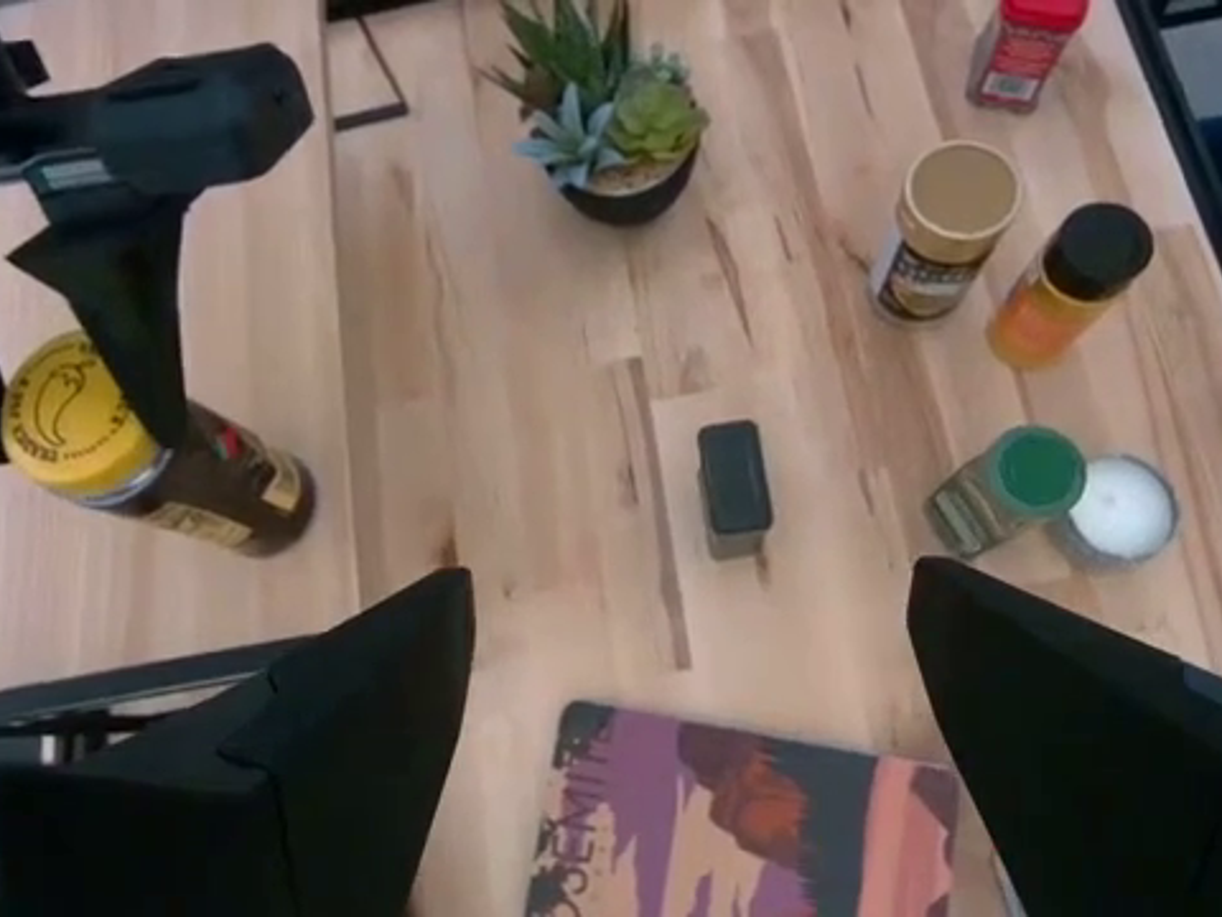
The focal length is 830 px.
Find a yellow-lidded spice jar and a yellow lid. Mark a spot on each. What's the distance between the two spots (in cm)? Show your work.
Yellow-lidded spice jar: at (220, 487), depth ≈ 29.5 cm
Yellow lid: at (80, 444), depth ≈ 23.7 cm
Gap across the image ≈ 1.9 cm
Depth gap = 29.5 - 23.7 = 5.8 cm
Straight-line distance = √(gap across the image² + depth gap²) = √(1.9² + 5.8²) = 6.1 cm
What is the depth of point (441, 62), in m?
0.61
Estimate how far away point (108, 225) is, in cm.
19.9
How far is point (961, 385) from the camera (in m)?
0.51
